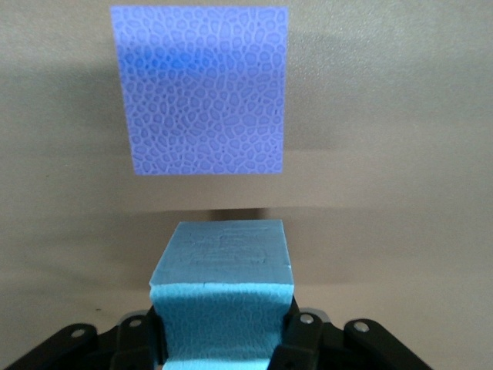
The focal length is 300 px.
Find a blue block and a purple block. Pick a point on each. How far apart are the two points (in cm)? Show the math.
Blue block: at (223, 301), depth: about 12.1 cm
Purple block: at (199, 89), depth: about 10.6 cm
Difference across the image: about 8.2 cm
Depth difference = 12.1 - 10.6 = 1.5 cm
Distance = sqrt(difference across the image^2 + depth difference^2) = sqrt(8.2^2 + 1.5^2) = 8.3 cm
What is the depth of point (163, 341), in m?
0.128
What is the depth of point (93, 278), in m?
0.215
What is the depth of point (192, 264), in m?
0.133
